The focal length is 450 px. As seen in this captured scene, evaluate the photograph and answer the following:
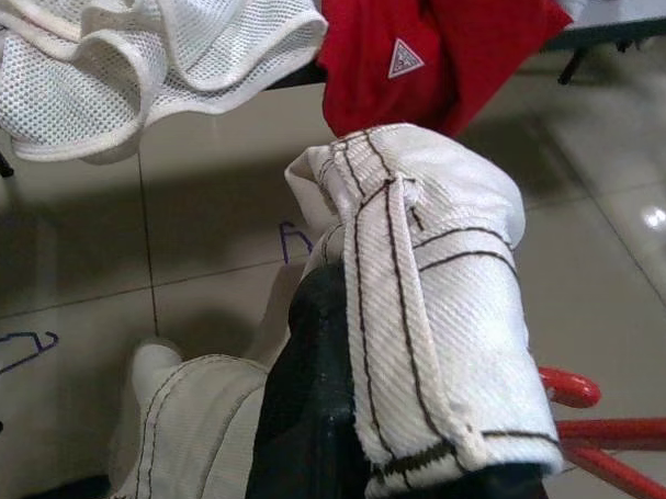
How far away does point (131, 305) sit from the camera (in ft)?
2.96

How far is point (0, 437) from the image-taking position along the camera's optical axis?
76.4 centimetres

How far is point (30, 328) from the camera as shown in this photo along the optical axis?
0.86 meters

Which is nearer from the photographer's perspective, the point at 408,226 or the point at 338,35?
the point at 408,226

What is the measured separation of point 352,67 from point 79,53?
0.436 ft

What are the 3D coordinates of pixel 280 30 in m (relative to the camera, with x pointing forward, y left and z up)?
(0.237, 0.028, 0.115)

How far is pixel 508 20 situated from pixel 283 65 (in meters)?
0.12

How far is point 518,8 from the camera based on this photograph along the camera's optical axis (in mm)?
235

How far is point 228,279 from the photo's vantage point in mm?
954

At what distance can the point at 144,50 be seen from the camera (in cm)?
20.1

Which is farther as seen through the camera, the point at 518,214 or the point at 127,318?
the point at 127,318

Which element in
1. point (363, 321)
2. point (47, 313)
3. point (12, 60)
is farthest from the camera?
point (47, 313)

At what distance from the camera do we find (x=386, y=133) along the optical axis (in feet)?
0.31

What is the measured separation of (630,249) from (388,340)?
129.8 centimetres

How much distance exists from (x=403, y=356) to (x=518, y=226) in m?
0.04

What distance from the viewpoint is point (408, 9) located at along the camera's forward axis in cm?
25.0

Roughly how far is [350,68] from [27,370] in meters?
0.87

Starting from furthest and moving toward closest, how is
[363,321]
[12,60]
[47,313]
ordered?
[47,313] → [12,60] → [363,321]

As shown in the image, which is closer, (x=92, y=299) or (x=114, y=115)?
(x=114, y=115)

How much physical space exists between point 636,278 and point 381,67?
1.11m

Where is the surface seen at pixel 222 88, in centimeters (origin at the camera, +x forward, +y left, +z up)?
(22.3, 5.5, 8.0)

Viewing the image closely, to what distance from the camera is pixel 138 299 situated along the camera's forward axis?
0.91 m

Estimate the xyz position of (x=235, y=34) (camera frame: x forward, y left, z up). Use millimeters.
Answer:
(230, 50, 110)
